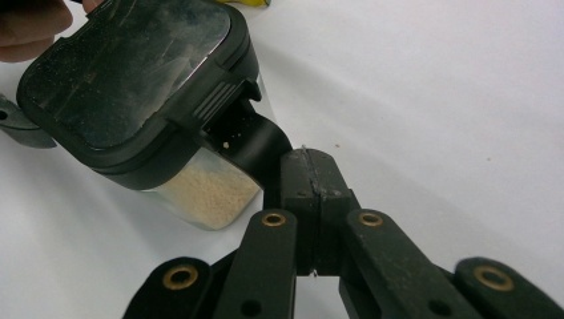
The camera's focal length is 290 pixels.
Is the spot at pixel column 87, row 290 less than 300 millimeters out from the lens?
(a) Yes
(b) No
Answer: a
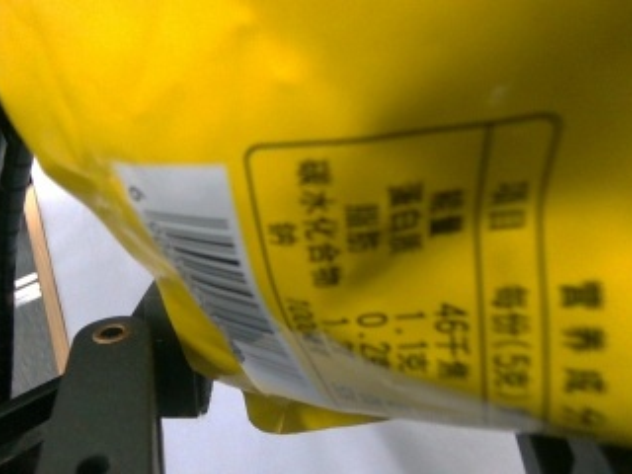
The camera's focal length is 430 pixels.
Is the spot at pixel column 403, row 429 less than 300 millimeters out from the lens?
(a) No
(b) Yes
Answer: b
